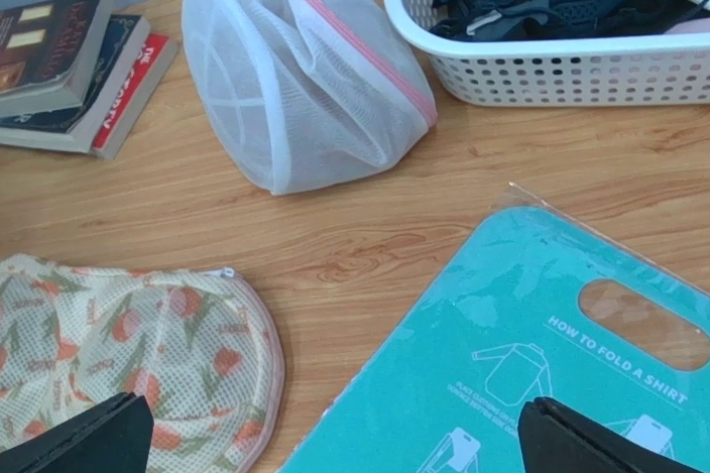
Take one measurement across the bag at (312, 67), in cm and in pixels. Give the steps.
True span ~ 14.9 cm
Opposite edges: (199, 96), (407, 44)
Span in the image = sqrt((407 - 199)**2 + (96 - 44)**2) = 214 px
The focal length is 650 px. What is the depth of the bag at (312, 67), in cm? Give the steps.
Distance = focal length * true span / span in the image = 650 * 14.9 / 214 = 45.3 cm
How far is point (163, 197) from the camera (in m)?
0.550
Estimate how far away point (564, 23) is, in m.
0.447
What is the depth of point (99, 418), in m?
0.126
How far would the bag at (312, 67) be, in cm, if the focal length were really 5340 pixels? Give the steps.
Distance = focal length * true span / span in the image = 5340 * 14.9 / 214 = 371.8 cm
